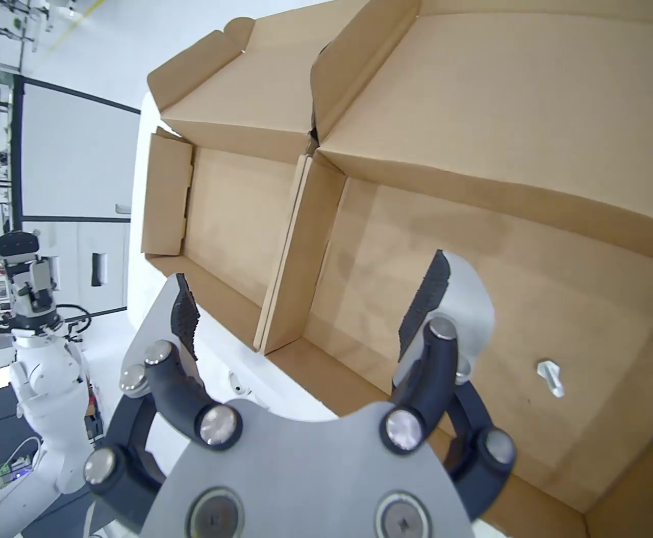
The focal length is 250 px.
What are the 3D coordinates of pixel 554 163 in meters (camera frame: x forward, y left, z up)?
(0.124, -0.133, 0.053)

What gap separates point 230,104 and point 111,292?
0.903 m

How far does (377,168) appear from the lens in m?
0.195

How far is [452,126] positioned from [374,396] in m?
0.246

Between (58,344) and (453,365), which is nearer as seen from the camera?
(453,365)

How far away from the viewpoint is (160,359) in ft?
0.243

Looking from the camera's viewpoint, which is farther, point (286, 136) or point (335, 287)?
point (335, 287)

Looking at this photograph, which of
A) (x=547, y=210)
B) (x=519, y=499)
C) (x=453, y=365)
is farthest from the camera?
(x=519, y=499)

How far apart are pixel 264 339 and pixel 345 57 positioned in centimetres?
26.6

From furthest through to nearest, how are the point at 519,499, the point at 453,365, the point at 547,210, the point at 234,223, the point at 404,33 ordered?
the point at 234,223 > the point at 404,33 > the point at 519,499 > the point at 547,210 > the point at 453,365

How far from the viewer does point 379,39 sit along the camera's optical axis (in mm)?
208

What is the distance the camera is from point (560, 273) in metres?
0.166

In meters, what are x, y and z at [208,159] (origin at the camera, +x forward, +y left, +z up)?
(0.400, 0.172, 0.166)

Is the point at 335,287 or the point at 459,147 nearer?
the point at 459,147

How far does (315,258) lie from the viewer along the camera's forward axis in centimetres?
26.8

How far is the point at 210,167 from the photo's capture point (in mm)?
399

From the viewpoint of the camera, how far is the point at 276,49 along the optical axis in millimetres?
349

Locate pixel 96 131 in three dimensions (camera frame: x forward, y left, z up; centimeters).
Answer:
(68.5, 62.6, 37.5)

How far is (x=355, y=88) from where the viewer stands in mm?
208

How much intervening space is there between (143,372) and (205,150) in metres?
0.412

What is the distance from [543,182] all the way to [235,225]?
350mm

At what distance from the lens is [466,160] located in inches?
5.71

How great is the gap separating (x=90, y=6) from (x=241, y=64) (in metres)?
4.528
